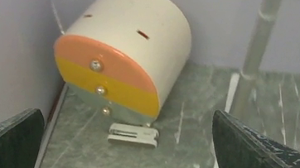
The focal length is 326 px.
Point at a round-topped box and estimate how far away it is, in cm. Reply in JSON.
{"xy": [124, 50], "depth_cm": 53.2}
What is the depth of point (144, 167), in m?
0.668
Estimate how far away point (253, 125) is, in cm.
70.7
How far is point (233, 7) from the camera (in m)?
0.683
